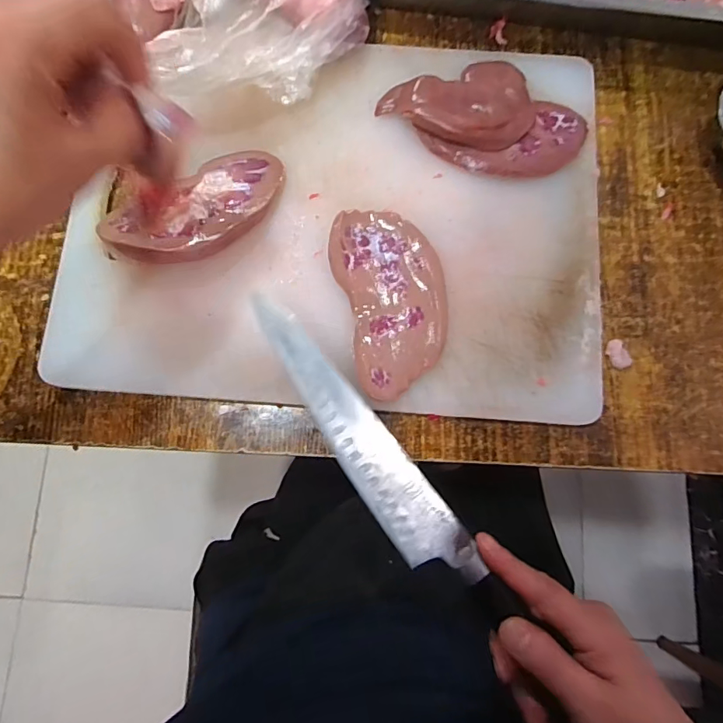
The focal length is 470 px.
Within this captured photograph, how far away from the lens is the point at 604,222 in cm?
36.5

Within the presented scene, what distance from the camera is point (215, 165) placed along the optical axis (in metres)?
0.346

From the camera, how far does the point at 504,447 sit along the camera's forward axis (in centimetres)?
33.2

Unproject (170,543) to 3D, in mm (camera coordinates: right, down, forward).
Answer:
(-438, 418, 1085)

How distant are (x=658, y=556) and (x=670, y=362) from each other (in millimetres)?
934

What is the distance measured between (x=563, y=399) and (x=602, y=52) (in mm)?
298

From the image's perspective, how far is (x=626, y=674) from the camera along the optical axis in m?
0.255

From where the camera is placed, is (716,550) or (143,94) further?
(716,550)

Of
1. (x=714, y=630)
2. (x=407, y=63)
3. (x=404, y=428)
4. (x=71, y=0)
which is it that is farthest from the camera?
(x=714, y=630)

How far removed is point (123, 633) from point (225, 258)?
3.419 feet

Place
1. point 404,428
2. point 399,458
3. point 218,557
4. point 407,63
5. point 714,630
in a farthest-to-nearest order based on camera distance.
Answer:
point 714,630
point 218,557
point 407,63
point 404,428
point 399,458

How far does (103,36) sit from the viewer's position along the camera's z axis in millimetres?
187

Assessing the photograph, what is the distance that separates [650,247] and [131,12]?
428mm

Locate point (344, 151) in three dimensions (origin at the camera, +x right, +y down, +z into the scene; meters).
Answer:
(-0.013, -0.161, 0.363)

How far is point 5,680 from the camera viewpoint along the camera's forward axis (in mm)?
1003

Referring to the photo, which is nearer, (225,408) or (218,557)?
(225,408)

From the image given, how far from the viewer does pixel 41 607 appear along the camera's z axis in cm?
101.5

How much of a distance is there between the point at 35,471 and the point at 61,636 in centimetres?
37.9

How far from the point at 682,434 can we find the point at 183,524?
1.044 metres

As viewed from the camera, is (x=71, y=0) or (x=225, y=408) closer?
(x=71, y=0)

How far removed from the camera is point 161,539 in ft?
3.563

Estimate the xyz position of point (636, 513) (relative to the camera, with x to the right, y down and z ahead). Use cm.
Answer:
(62.7, 34.7, 108.0)

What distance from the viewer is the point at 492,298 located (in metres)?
0.341
